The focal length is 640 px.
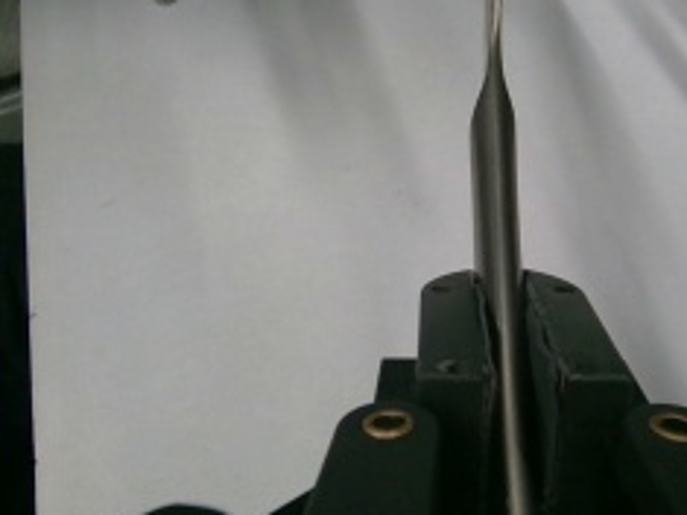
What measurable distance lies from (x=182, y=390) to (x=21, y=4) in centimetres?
22.2

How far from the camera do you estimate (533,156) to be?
0.670 feet

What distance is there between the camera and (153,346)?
0.209 m

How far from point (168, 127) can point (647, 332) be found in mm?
188

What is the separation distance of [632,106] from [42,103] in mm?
233

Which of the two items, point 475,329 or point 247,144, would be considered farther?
point 247,144

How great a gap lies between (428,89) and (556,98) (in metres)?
0.046

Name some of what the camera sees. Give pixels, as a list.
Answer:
- thin metal handle [495, 217]

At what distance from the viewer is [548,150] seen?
0.668 ft

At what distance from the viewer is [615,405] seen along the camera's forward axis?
0.226 ft

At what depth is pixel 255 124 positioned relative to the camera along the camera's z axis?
24.4 centimetres

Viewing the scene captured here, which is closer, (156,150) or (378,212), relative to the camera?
(378,212)

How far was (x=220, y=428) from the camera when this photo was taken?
0.189 metres

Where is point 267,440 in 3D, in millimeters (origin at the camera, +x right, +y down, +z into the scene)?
(-21, 52, 183)

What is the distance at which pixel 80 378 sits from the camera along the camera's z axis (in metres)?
0.211

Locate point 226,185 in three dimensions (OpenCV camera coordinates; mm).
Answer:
(-40, -25, 234)

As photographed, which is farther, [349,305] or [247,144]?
[247,144]

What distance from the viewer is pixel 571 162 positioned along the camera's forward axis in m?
0.199
